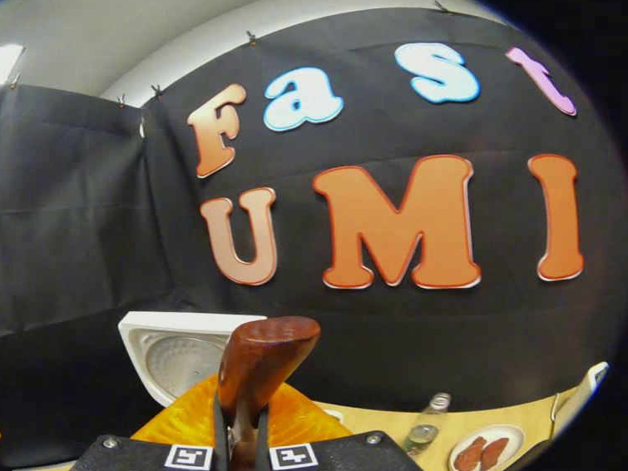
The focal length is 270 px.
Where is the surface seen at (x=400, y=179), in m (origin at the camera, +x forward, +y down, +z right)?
(0.554, -0.138, 0.195)

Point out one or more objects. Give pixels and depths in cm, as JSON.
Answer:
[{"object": "spoon handle", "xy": [255, 365], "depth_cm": 7.6}, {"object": "cooker lid", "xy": [173, 352], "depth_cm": 31.0}]

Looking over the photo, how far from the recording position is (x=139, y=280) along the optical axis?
0.789 metres

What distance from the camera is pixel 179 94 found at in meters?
0.836

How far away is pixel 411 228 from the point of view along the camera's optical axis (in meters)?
0.551

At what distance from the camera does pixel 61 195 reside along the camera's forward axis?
0.583 meters

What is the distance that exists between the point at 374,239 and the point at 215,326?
406mm

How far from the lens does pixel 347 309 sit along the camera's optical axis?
0.615 meters

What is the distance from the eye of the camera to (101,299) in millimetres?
641

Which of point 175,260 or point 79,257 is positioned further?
point 175,260

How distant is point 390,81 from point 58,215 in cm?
108.0

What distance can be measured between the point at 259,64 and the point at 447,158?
0.627m

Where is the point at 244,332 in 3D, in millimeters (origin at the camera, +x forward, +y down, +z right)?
(80, 36, -22)

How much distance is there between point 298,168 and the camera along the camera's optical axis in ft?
2.139

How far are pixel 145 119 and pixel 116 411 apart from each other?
1.446 m

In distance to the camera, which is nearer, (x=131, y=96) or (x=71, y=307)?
(x=71, y=307)

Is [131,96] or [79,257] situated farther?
[131,96]

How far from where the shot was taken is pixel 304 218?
65.4cm
